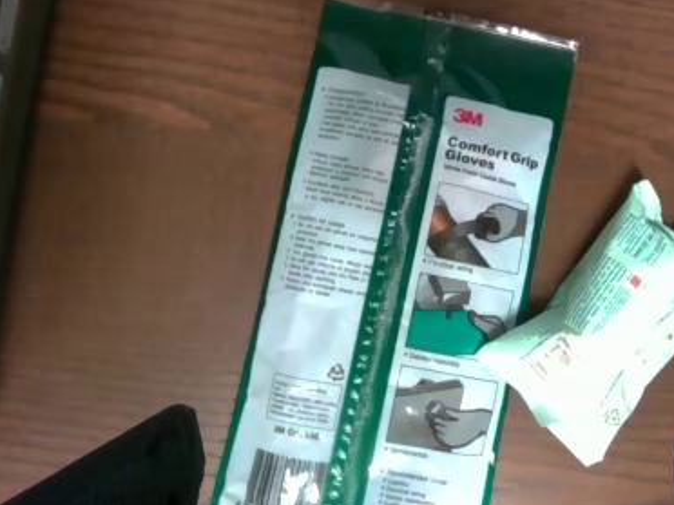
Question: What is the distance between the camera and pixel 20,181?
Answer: 32.2 centimetres

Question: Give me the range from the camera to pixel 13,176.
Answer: 31.6 centimetres

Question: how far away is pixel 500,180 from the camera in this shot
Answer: 29.4 centimetres

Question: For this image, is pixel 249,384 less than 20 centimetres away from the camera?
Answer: Nope

